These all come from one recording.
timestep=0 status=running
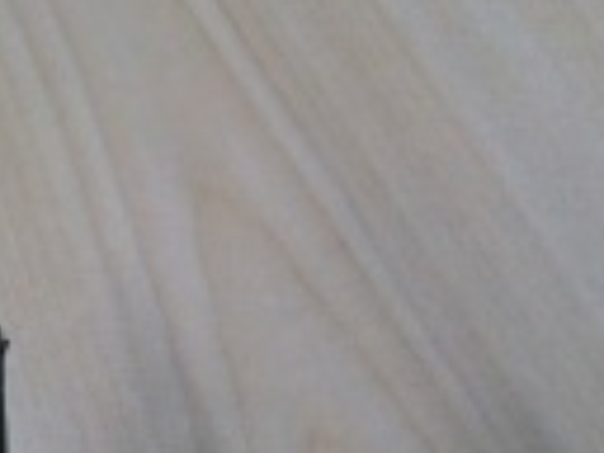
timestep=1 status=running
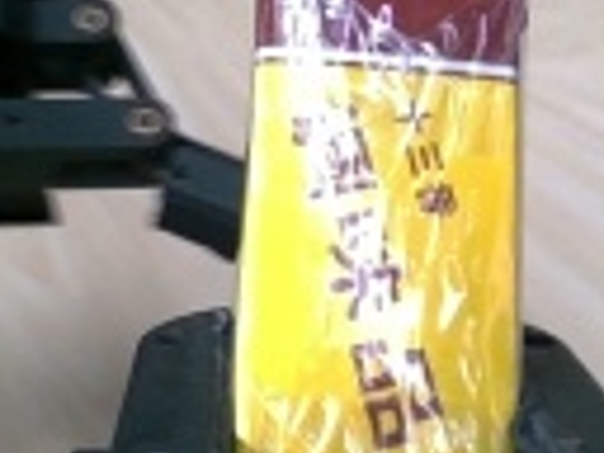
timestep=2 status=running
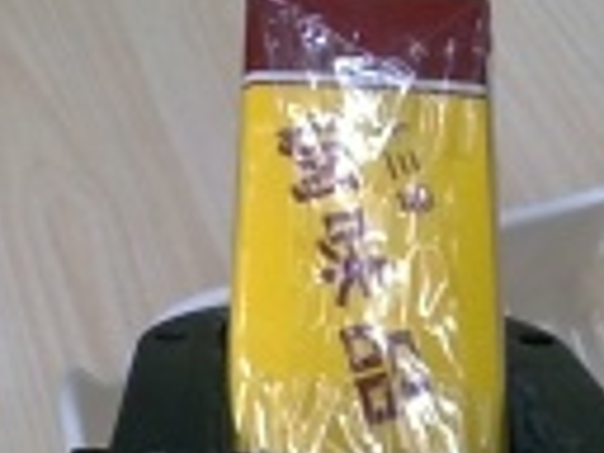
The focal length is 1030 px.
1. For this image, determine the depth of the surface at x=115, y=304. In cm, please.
Approx. 26.6 cm
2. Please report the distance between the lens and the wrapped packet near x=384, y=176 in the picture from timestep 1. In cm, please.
Approx. 9.0 cm
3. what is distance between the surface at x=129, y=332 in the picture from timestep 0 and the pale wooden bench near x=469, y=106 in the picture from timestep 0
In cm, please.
Approx. 5.8 cm
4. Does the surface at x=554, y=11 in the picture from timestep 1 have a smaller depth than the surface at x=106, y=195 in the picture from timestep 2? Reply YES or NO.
NO
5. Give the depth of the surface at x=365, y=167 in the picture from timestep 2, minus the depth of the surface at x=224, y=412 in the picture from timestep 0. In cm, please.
-3.8 cm
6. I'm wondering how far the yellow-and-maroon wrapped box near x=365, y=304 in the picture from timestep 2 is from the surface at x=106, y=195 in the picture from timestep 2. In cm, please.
Approx. 19.9 cm
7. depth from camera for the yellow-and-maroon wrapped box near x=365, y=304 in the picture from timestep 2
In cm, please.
Approx. 8.8 cm
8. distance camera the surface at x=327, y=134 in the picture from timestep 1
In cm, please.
Approx. 9.1 cm
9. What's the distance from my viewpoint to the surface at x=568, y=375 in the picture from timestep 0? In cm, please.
Approx. 12.9 cm
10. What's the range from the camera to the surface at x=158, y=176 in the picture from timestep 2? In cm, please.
Approx. 27.9 cm
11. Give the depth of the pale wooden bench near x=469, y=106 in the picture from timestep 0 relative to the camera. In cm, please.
Approx. 15.0 cm
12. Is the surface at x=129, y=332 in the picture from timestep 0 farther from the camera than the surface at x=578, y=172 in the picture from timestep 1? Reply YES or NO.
NO
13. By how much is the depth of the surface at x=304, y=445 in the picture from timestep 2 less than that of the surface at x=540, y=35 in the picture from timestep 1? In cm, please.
24.1 cm
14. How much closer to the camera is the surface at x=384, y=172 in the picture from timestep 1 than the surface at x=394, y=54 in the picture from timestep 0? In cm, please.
6.6 cm
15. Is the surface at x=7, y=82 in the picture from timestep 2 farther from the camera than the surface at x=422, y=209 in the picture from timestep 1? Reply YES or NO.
YES
